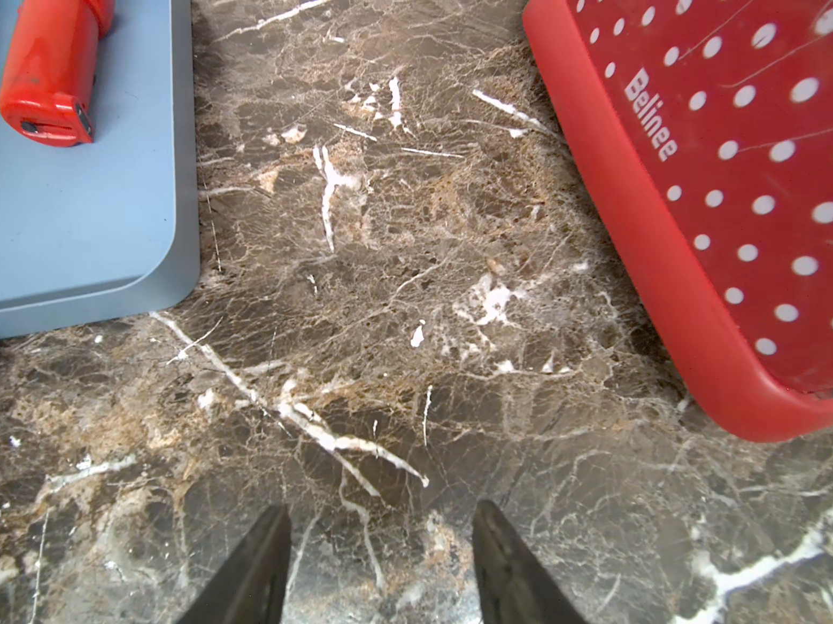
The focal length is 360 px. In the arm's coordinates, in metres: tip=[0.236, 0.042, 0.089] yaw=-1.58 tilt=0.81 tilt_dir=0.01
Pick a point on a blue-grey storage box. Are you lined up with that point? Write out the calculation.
Blue-grey storage box: pixel (30, 239)
Where the gripper would land if it went straight down: (384, 493)
Offset right in the picture ≈ -0.204 m
Offset up in the picture ≈ 0.122 m
Picture right, in the arm's axes = (cos(yaw), sin(yaw)) = (cos(-1.58), sin(-1.58)) = (-0.009, -1.000)
Picture up, in the arm's axes = (-sin(yaw), cos(yaw)) = (1.000, -0.009)
Move = offset right · picture right + offset up · picture up = -0.204 · (-0.009, -1.000) + 0.122 · (1.000, -0.009) = (0.124, 0.203) m
Goal = tip + move = (0.236, 0.042) + (0.124, 0.203) = (0.360, 0.245) m
Distance to move = √(0.124² + 0.203²) = 0.238 m
Lined up (within 0.02 m)? 0.238 ≥ 0.02, so no
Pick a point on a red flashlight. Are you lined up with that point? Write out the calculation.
Red flashlight: pixel (59, 30)
Where the gripper would land if it went straight down: (384, 493)
Offset right in the picture ≈ -0.191 m
Offset up in the picture ≈ 0.230 m
Picture right, in the arm's axes = (cos(yaw), sin(yaw)) = (cos(-1.58), sin(-1.58)) = (-0.009, -1.000)
Picture up, in the arm's axes = (-sin(yaw), cos(yaw)) = (1.000, -0.009)
Move = offset right · picture right + offset up · picture up = -0.191 · (-0.009, -1.000) + 0.230 · (1.000, -0.009) = (0.232, 0.189) m
Goal = tip + move = (0.236, 0.042) + (0.232, 0.189) = (0.468, 0.231) m
Distance to move = √(0.232² + 0.189²) = 0.299 m
Lined up (within 0.02 m)? 0.299 ≥ 0.02, so no
